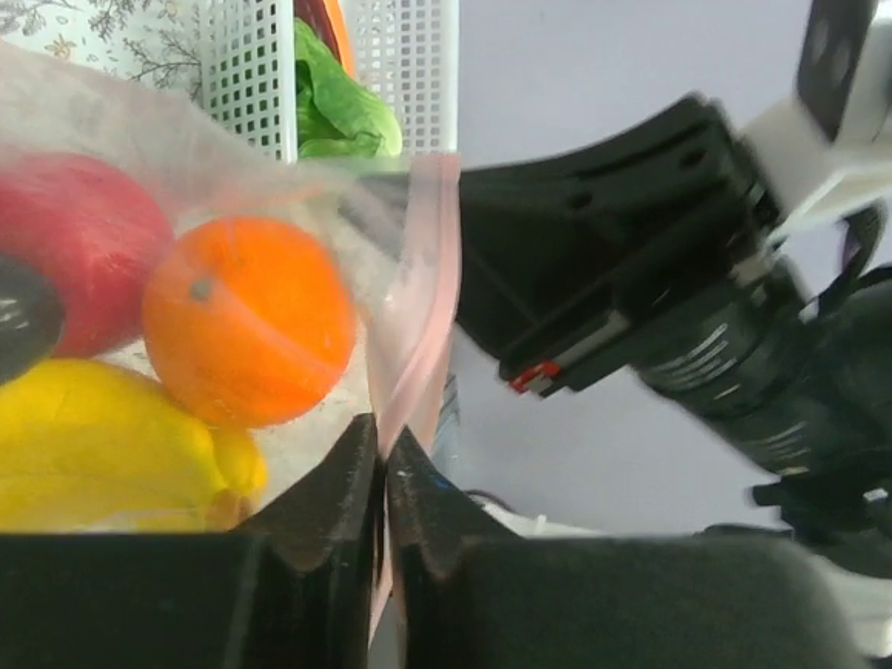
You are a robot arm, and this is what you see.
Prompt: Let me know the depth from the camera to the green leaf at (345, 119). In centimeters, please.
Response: about 40.6 cm

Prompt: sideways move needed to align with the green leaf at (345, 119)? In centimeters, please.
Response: 2.8 cm to the left

